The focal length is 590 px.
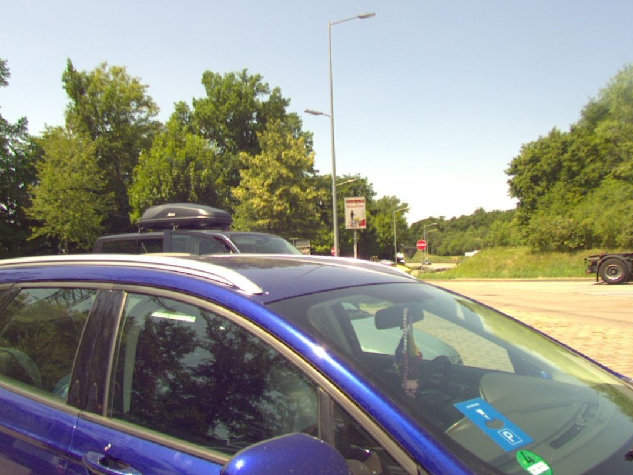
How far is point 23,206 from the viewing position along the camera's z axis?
35.5 meters

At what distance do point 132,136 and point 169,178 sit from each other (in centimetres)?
1720

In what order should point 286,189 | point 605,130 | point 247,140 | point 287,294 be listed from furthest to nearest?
point 247,140
point 605,130
point 286,189
point 287,294

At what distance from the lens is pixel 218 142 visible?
71899 mm

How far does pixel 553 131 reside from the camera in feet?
167

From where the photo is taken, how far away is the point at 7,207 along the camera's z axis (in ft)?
131

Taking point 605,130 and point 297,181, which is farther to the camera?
point 605,130

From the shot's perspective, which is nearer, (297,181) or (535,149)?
(297,181)

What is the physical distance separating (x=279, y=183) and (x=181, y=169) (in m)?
11.2

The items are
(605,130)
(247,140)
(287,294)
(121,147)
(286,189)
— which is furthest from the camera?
(247,140)

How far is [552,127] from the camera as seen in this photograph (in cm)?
5093

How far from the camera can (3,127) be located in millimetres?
40736

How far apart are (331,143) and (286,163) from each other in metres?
3.45

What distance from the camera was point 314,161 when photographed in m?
24.4

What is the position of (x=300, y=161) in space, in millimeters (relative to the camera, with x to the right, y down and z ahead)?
(-744, -3148, 25313)

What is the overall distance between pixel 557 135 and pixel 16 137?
4349 centimetres

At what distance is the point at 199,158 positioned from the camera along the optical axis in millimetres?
36540

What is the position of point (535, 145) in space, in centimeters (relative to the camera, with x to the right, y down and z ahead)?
(1832, -756, 5283)

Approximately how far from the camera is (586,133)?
172 feet

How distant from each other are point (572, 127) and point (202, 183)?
3374 centimetres

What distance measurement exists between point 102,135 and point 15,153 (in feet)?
30.2

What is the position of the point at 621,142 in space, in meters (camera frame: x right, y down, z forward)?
(23.85, -7.26, 50.05)

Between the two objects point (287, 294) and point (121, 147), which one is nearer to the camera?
point (287, 294)
